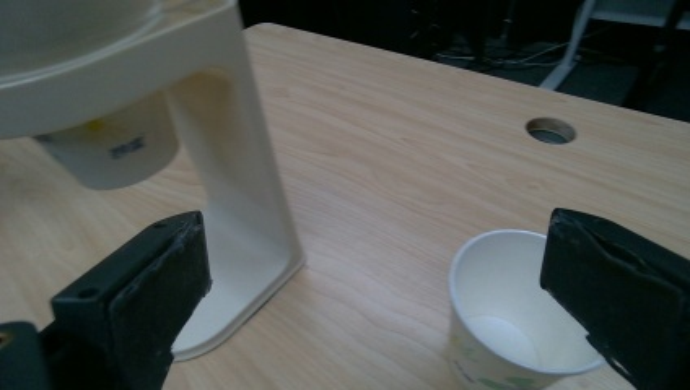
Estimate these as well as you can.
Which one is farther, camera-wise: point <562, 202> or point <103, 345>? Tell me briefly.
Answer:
Probably point <562, 202>.
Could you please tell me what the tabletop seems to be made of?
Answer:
It seems to be made of light wood or a wood-look laminate.
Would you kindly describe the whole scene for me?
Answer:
A light wood-grain table holds a white paper cup on the right and a cream-coloured stand on the left, with another cup held beneath the stand's upper part. Two dark gripper fingers reach in from the lower left and right. Behind the table, the background is dark, with some cables and a pale table leg or support visible.
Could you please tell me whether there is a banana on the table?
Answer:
No, there is no banana to be seen on the table.
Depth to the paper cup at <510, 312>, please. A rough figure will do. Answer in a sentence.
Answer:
I'd estimate 0.23 m.
